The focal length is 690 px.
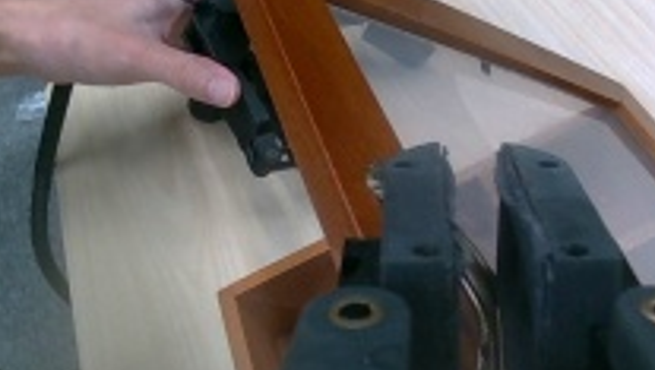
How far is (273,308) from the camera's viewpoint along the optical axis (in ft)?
1.095

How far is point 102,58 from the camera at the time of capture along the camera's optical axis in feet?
1.156

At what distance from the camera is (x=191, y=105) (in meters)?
0.445

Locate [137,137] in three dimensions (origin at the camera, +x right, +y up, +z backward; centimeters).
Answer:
(-12.4, 3.2, -47.2)

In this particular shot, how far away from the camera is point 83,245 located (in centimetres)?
43.2

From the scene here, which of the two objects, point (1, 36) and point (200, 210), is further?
point (200, 210)

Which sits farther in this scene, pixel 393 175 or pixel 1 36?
pixel 1 36

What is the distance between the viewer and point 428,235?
3.24 inches

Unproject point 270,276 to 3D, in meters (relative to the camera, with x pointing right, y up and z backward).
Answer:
(-0.025, -0.043, -0.329)

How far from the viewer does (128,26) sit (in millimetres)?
360

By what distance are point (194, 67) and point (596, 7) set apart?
0.796 ft

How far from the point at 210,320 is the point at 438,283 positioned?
30.8cm

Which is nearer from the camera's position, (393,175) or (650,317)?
(650,317)

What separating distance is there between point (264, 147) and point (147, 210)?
12.1cm

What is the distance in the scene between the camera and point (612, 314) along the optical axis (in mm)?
69

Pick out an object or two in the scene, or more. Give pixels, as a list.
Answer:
- lid (485,121)

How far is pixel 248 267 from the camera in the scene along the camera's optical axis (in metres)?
0.382

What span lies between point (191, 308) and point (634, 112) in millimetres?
251
